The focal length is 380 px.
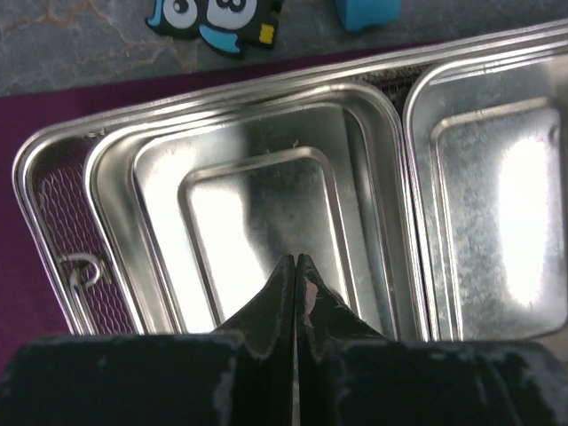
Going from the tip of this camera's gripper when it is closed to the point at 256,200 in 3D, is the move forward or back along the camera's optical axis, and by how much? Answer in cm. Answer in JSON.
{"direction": "forward", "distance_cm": 9.1}

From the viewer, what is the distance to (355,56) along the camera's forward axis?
9.15 inches

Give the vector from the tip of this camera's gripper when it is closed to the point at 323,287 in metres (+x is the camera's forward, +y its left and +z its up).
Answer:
(-0.042, -0.006, -0.002)

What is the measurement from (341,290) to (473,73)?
160 mm

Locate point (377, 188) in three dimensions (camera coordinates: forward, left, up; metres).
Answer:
(0.237, -0.059, 0.015)

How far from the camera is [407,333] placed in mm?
250

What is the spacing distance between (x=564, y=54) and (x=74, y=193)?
0.288 m

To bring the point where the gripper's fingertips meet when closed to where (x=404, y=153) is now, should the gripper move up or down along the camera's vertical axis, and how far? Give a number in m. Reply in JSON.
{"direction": "up", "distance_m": 0.050}

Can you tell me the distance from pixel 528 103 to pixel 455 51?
10.3cm

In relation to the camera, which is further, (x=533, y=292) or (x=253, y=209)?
(x=533, y=292)

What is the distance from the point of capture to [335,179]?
0.788 feet

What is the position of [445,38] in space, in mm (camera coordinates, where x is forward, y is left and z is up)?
(234, -101, 109)

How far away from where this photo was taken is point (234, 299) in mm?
253

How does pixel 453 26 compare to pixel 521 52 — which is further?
pixel 453 26

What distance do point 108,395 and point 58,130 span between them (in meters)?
0.163

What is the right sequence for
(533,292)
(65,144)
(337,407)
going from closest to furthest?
(337,407), (65,144), (533,292)

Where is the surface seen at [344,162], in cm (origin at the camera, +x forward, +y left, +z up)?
(23.8, -3.8, 3.1)

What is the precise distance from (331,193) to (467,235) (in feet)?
0.325

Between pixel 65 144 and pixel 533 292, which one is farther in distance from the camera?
pixel 533 292

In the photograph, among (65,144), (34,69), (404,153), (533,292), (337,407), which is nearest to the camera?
(337,407)

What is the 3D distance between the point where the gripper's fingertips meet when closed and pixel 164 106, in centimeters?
8.8

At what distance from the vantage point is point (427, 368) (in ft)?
0.104

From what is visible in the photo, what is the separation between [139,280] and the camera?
0.216 m

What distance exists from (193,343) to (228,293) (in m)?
0.223

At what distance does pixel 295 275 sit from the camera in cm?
11.7

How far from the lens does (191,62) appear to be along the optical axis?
0.226 m

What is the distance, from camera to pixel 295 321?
0.087m
